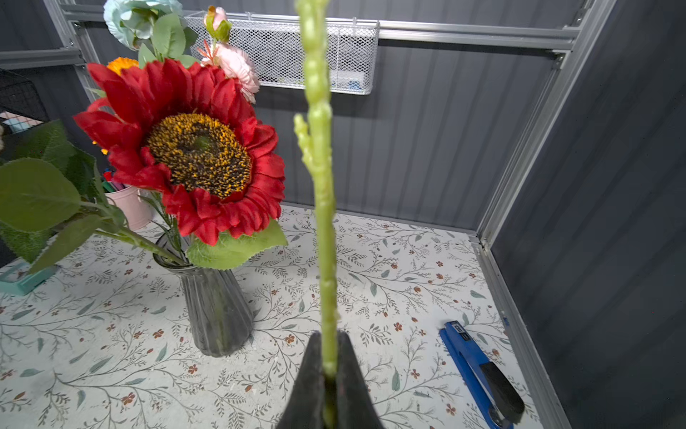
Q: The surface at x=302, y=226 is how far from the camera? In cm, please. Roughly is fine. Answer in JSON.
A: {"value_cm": 72}
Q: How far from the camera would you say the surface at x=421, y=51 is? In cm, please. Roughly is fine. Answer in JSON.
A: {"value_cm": 54}
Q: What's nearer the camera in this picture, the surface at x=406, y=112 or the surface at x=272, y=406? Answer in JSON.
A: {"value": "surface at x=272, y=406"}
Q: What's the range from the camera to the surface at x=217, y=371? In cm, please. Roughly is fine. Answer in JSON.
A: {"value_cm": 40}
